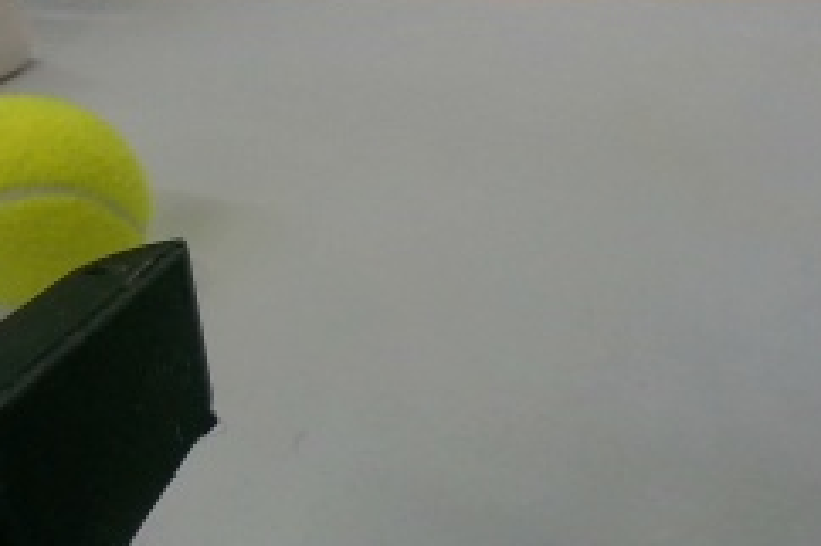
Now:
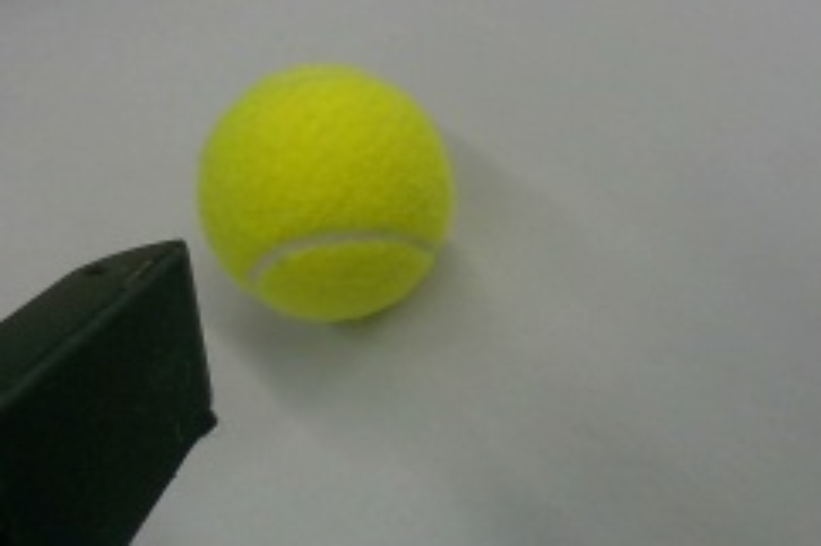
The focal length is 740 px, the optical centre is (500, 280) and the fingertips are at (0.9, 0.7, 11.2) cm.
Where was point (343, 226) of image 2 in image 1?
[26, 181]
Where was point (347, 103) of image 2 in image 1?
[24, 102]
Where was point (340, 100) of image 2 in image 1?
[18, 101]
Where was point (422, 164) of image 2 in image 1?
[99, 140]
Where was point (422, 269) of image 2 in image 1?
[124, 234]
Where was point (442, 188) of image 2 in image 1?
[128, 164]
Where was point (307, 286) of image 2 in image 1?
[4, 244]
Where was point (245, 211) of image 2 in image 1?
out of view
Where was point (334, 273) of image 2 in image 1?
[25, 225]
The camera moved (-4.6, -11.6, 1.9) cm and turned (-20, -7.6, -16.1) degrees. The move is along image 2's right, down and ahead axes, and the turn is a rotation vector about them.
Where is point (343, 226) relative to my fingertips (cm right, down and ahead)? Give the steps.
In image 1: (26, 181)
Lens distortion: small
With the camera's turn undone = (26, 181) rotated by (20, 7.6, 16.1) degrees = (183, -216)
Disparity in y = -216 - 226 = -442 px
Pixels from centre = -216 - 280 = -496 px
Depth = (focal length · move down - pixels from centre · move ahead) / disparity = (740 · (-11.6) - (-496) · 1.9) / (-442) = (-8584 - (-942.4)) / (-442) = -7641.6 / (-442) = 17.3 cm
Right of the camera = (x - centre x) · depth / focal length = (343 - 500) · 17.3 / 740 = -3.7 cm
Down from the camera = (y - centre y) · depth / focal length = (226 - 280) · 17.3 / 740 = -1.3 cm
From the fingertips = (right, down, depth) - fingertips = (-3.7, -1.3, 17.3) - (0.9, 0.7, 11.2) = (-4.6, -2.0, 6.1) cm
If I closed now, would that point be between the fingertips? no
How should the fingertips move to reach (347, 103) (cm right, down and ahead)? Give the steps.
In image 1: (24, 102)
Lens distortion: small
With the camera's turn undone = (24, 102) rotated by (20, 7.6, 16.1) degrees = (189, -317)
Disparity in y = -317 - 103 = -420 px
Pixels from centre = -317 - 280 = -597 px
Depth = (focal length · move down - pixels from centre · move ahead) / disparity = (740 · (-11.6) - (-597) · 1.9) / (-420) = (-8584 - (-1134.3)) / (-420) = -7449.7 / (-420) = 17.7 cm
Right of the camera = (x - centre x) · depth / focal length = (347 - 500) · 17.7 / 740 = -3.7 cm
Down from the camera = (y - centre y) · depth / focal length = (103 - 280) · 17.7 / 740 = -4.2 cm
From the fingertips = (right, down, depth) - fingertips = (-3.7, -4.2, 17.7) - (0.9, 0.7, 11.2) = (-4.6, -4.9, 6.5) cm
If I closed now, would that point be between the fingertips? no
